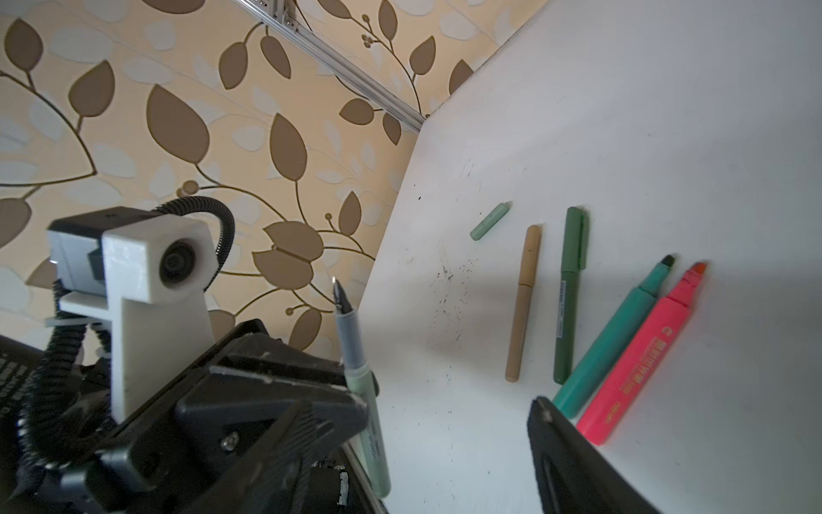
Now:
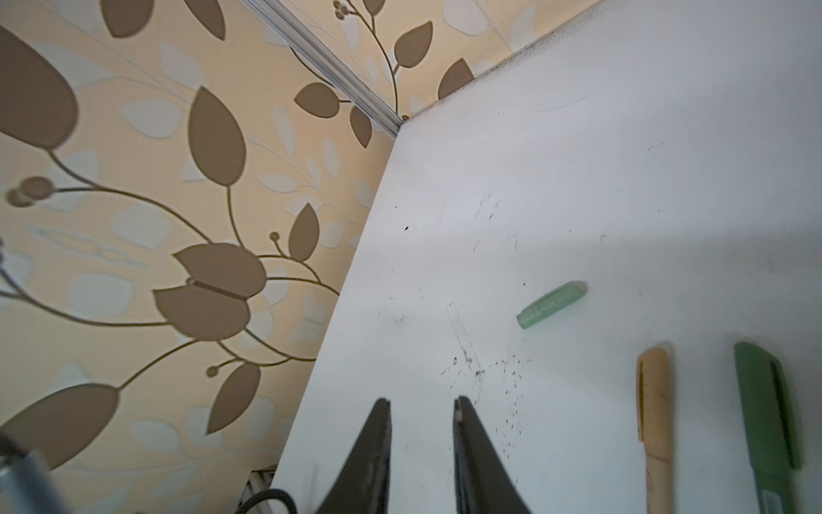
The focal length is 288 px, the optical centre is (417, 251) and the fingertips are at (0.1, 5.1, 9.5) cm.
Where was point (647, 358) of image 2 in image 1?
[528, 234]
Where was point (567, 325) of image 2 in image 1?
[498, 232]
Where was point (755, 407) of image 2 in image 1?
[566, 239]
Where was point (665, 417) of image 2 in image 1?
[531, 262]
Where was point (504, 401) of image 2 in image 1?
[460, 289]
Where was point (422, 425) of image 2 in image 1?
[417, 320]
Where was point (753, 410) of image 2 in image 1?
[565, 241]
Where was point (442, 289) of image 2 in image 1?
[436, 232]
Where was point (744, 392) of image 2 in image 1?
[565, 234]
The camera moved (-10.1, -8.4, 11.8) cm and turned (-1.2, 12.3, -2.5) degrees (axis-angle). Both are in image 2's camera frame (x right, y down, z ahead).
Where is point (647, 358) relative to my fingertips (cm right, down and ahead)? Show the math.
Match in image 1: (528, 234)
Lens distortion: small
Corrected for the turn = (528, 234) rotated by (1.2, -12.3, 2.5) degrees = (462, 232)
Parallax in x = 462 − 647 = -185 px
Pixels from centre = 462 − 417 = 45 px
Depth = (focal length × move right − pixels from centre × move ahead) ÷ parallax = (288 × (-10.1) − 45 × 11.8) ÷ (-185) = (-2908.8 − 531) ÷ (-185) = -3439.8 ÷ (-185) = 18.6 cm
Right of the camera ≈ 14.9 cm
Down from the camera ≈ 6.4 cm
Offset = (right, down, depth) − fingertips = (14.9, 6.4, 18.6) − (0.1, 5.1, 9.5) = (14.8, 1.3, 9.1) cm
Between the fingers? no
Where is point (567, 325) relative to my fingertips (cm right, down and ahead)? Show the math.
Match in image 1: (498, 232)
Lens distortion: small
Corrected for the turn = (498, 232) rotated by (1.2, -12.3, 2.5) degrees = (435, 229)
Parallax in x = 435 − 567 = -132 px
Pixels from centre = 435 − 417 = 18 px
Depth = (focal length × move right − pixels from centre × move ahead) ÷ parallax = (288 × (-10.1) − 18 × 11.8) ÷ (-132) = (-2908.8 − 212.4) ÷ (-132) = -3121.2 ÷ (-132) = 23.6 cm
Right of the camera ≈ 12.3 cm
Down from the camera ≈ 5.7 cm
Offset = (right, down, depth) − fingertips = (12.3, 5.7, 23.6) − (0.1, 5.1, 9.5) = (12.2, 0.6, 14.1) cm
Between the fingers? no
